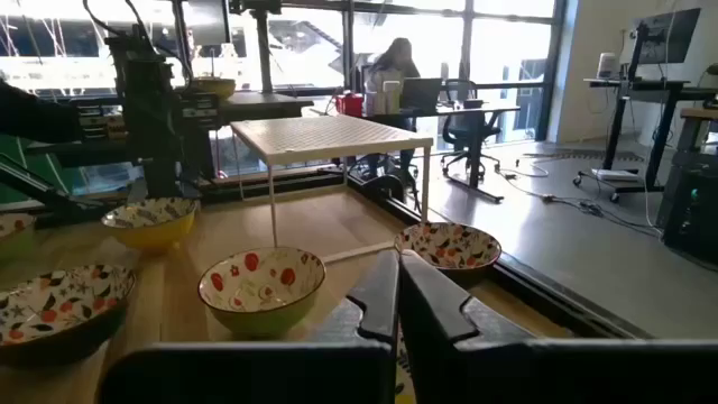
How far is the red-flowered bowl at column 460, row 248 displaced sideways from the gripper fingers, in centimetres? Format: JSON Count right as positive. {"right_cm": 10.9}
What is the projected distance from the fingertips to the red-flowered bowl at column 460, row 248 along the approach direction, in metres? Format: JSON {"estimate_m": 0.317}
